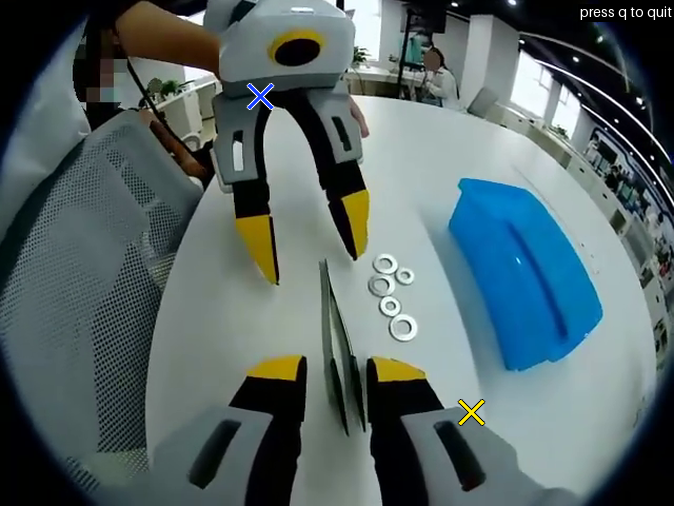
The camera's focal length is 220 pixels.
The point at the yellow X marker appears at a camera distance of 10.0 cm.
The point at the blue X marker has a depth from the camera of 10.4 cm.
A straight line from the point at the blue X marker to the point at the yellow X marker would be 24.1 cm long.
